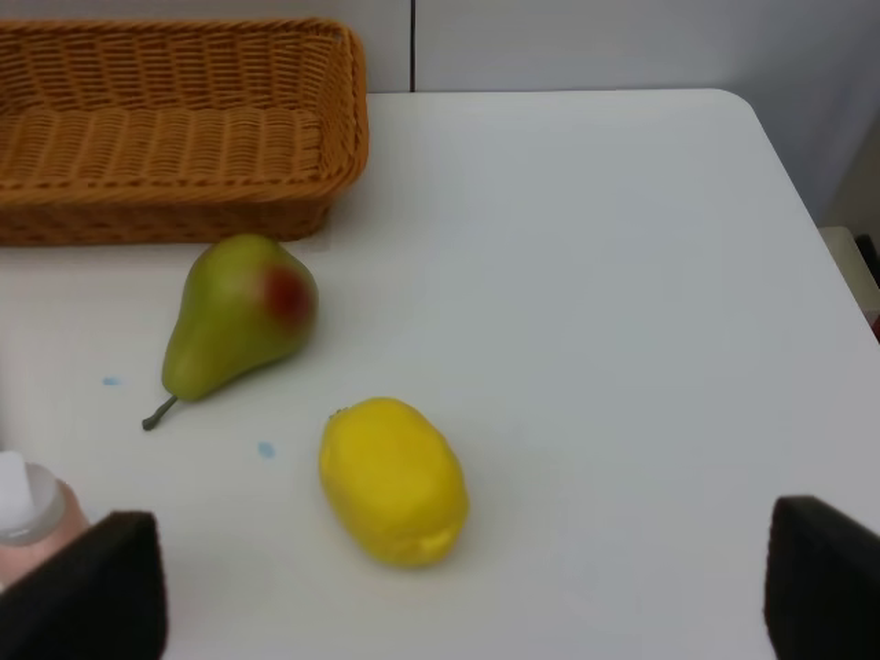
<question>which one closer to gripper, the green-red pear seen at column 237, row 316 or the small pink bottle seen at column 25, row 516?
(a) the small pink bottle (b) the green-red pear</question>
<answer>a</answer>
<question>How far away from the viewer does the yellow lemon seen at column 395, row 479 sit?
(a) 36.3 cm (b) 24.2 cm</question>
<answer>a</answer>
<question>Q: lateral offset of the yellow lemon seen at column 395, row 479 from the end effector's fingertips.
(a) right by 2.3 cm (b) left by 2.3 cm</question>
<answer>b</answer>
